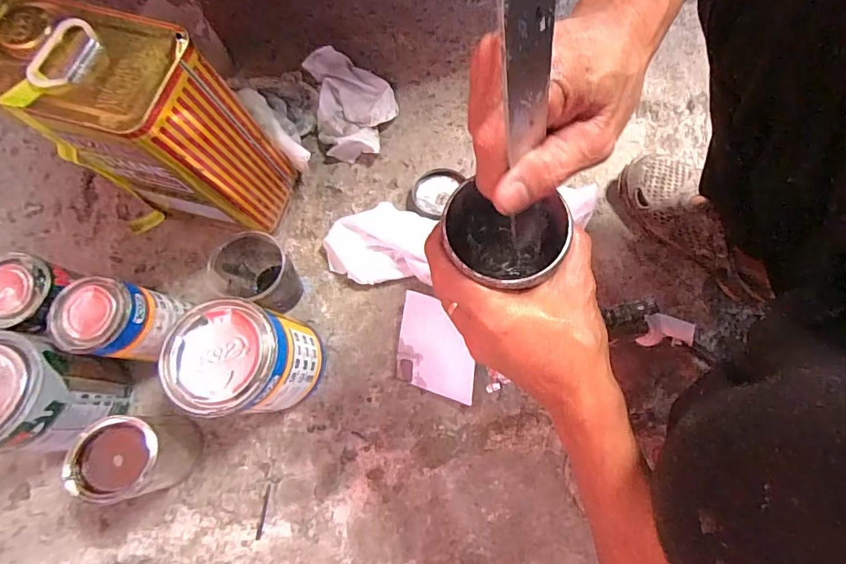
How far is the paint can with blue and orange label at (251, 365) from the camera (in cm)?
48.1
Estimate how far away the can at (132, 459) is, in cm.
46.2
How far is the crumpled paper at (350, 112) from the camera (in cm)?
63.6
